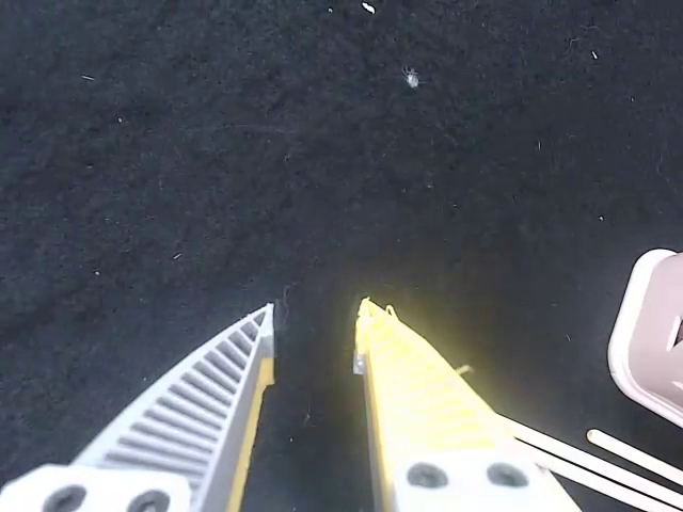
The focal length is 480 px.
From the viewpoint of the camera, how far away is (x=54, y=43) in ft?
0.598

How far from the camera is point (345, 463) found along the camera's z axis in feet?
0.587

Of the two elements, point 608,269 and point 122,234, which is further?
point 608,269

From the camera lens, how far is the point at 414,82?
0.213m

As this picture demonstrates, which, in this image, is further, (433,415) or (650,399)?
(650,399)

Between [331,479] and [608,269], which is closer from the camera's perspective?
[331,479]

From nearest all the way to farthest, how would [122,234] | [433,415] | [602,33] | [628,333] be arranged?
[433,415] → [122,234] → [628,333] → [602,33]

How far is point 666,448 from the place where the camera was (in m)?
0.208

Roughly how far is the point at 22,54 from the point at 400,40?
0.151 metres

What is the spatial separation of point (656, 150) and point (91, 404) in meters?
0.270

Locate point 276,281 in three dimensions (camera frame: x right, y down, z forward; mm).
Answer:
(-20, 12, 185)

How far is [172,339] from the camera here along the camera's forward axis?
0.570ft

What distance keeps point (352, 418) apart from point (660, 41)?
247 millimetres

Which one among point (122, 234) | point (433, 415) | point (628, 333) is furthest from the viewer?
point (628, 333)

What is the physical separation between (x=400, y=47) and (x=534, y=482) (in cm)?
18.8

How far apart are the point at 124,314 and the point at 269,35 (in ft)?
0.409

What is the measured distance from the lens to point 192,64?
0.192 meters

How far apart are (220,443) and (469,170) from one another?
6.50 inches

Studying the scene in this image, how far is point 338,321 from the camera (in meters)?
0.188

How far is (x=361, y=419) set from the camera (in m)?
0.183

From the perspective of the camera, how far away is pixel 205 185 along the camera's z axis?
186mm

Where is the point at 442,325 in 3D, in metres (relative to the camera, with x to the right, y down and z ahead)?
(0.046, 0.031, 0.196)

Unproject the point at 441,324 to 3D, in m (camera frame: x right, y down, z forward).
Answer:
(0.045, 0.030, 0.196)
